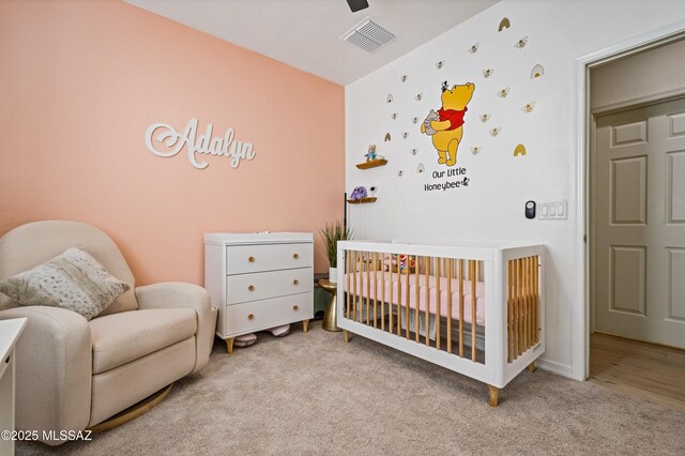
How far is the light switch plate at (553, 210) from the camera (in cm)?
204.7
